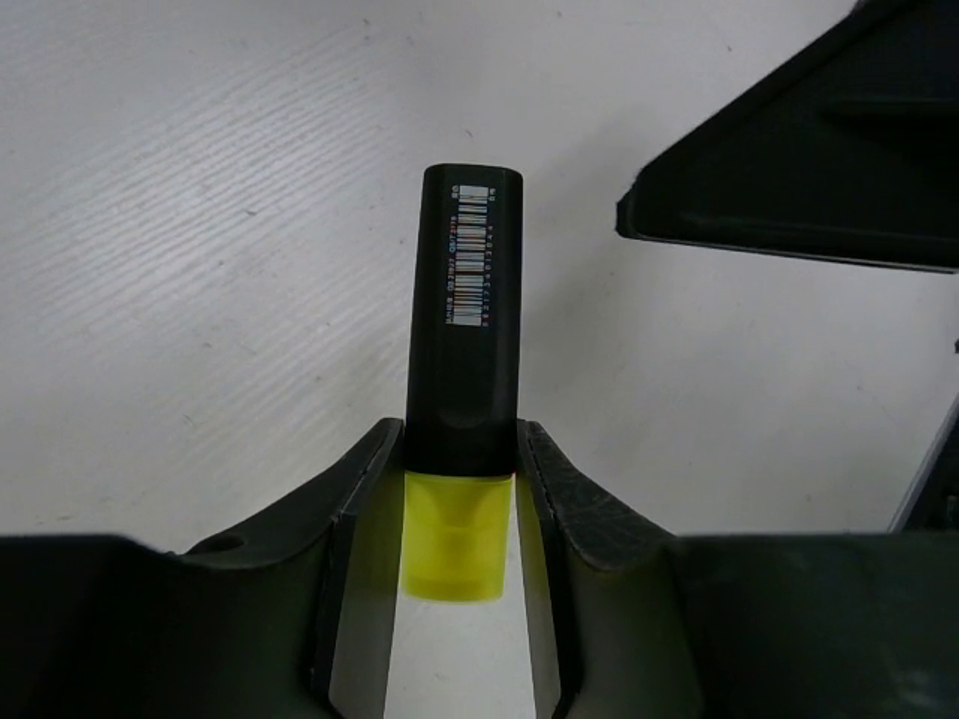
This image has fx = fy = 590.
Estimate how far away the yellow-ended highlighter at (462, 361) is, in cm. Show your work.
Actual size ≈ 10.0 cm
Edge pixels: (456, 601), (468, 165)
Apparent size = √((468 - 456)² + (601 - 165)²) = 436 px
Distance = focal length · actual size / apparent size = 590 · 10.0 / 436 = 13.5 cm
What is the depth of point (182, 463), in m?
0.190
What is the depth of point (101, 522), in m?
0.179
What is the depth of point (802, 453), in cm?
34.4
